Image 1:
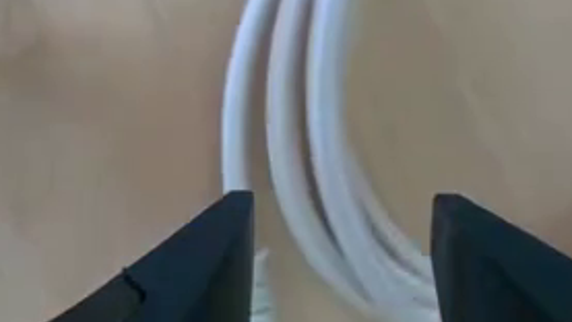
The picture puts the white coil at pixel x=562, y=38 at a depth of 16.2 cm.
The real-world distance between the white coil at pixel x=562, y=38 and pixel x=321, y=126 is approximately 7.1 cm.
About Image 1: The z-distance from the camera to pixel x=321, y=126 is 13.4 cm.
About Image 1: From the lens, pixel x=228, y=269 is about 8.2 cm away.
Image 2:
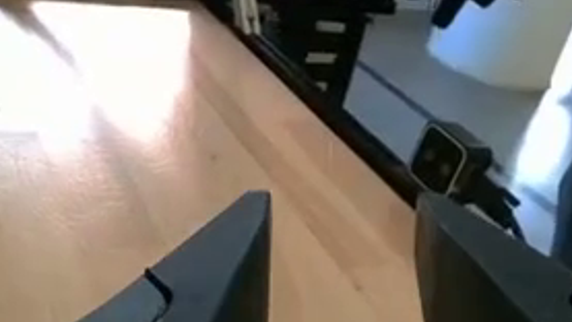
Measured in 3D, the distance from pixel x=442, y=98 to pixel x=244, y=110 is 290.1 cm.
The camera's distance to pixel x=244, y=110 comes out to 55.1 cm.
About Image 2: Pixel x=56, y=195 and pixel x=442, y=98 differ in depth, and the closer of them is pixel x=56, y=195.
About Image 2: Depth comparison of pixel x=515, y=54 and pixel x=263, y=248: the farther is pixel x=515, y=54.
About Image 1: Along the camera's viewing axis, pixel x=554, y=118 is 16.5 cm out.
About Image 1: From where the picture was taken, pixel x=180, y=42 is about 14.2 cm away.
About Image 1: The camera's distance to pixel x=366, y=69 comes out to 15.2 cm.
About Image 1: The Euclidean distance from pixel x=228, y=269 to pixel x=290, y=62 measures 6.2 cm.
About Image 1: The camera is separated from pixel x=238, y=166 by 14.2 cm.
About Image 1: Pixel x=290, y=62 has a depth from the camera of 13.3 cm.
